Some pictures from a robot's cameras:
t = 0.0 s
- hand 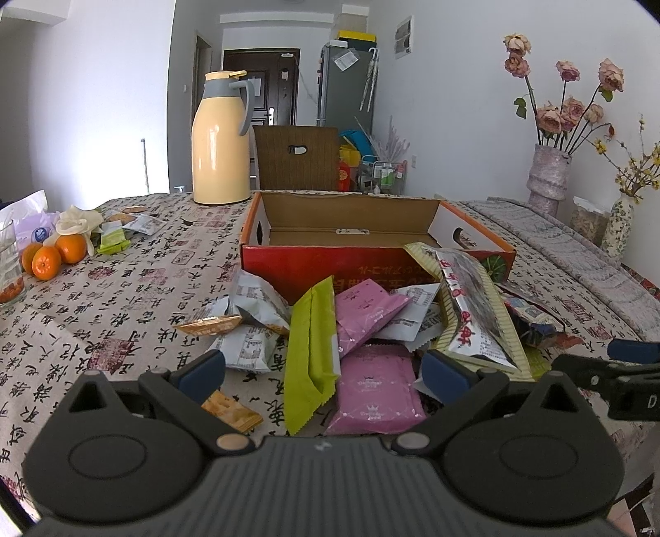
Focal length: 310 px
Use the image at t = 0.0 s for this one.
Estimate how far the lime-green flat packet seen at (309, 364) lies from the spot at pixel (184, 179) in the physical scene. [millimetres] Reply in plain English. Best guess: 3410 millimeters.
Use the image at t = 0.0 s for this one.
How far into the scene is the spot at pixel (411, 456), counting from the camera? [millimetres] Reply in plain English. The spot at pixel (411, 456) sits about 55 millimeters away.
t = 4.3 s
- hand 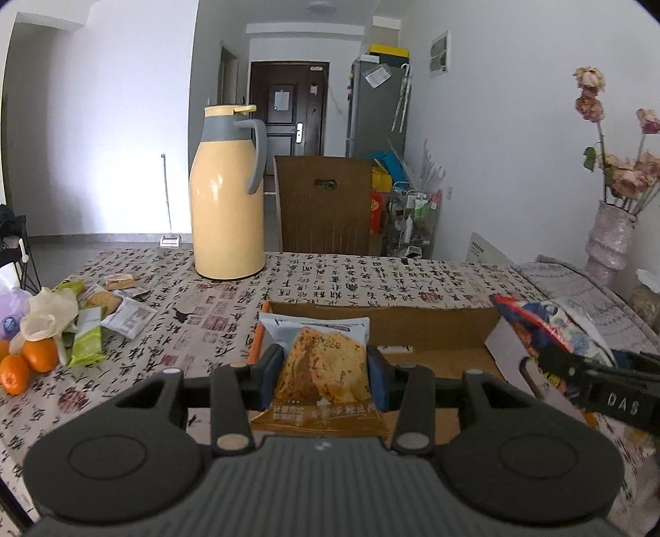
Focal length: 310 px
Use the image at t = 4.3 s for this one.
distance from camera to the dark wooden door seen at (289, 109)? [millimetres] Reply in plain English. The dark wooden door seen at (289, 109) sits about 4251 millimeters away.
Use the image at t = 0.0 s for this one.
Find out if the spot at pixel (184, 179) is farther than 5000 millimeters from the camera no
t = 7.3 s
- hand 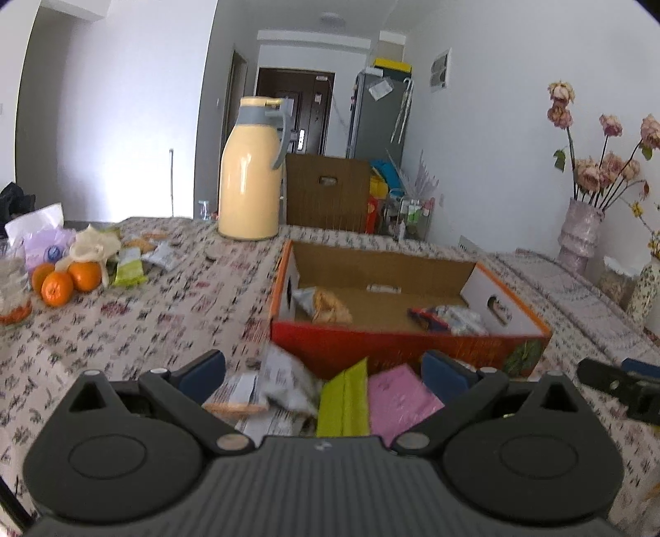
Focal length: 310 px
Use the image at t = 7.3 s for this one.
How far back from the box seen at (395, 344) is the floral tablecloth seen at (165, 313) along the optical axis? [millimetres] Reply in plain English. Around 87 millimeters deeper.
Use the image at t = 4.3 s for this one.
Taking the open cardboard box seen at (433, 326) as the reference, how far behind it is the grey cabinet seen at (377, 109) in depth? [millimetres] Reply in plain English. Around 2302 millimeters, I think.
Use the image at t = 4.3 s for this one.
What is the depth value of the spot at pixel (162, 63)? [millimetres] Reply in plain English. It's about 1944 millimeters away.
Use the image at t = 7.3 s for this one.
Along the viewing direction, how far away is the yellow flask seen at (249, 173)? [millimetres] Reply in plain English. Close to 602 millimeters.
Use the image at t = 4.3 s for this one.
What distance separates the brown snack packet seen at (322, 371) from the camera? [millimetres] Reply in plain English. About 119 millimeters from the camera.
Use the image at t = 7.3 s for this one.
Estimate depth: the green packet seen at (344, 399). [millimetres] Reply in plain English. It's 228 millimeters away.
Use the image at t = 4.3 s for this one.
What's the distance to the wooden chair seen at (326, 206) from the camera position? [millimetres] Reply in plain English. 1178 millimeters.
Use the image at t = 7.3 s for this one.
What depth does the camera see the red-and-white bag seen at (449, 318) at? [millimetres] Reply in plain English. It's about 381 millimeters away.
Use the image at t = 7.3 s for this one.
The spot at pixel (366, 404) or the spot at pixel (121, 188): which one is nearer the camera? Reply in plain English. The spot at pixel (366, 404) is closer.
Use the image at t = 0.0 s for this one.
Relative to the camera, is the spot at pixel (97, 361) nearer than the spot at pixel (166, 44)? yes
